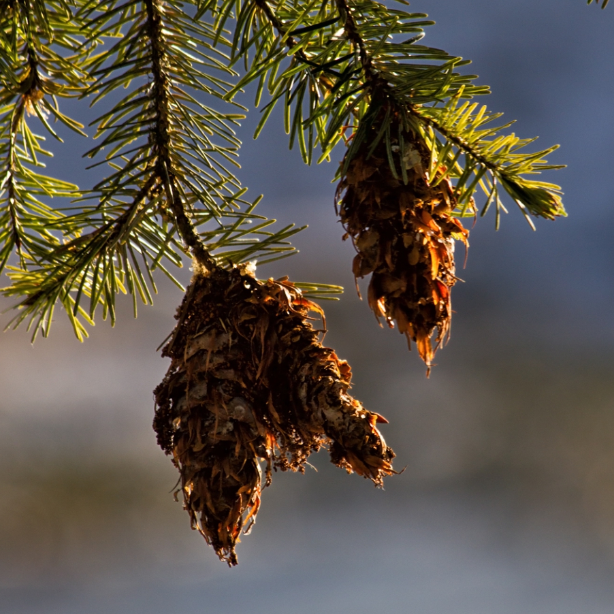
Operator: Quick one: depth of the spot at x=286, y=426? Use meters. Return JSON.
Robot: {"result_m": 0.286}
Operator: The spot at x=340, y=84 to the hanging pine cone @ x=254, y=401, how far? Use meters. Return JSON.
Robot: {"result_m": 0.076}
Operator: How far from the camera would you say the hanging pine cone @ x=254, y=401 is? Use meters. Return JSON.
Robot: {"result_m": 0.284}
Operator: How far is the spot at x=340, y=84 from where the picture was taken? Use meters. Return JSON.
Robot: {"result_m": 0.282}
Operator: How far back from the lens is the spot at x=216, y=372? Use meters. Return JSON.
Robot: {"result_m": 0.282}
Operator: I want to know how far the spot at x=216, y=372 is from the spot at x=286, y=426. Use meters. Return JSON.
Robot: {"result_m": 0.021}
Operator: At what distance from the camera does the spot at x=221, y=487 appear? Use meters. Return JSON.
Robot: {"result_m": 0.276}
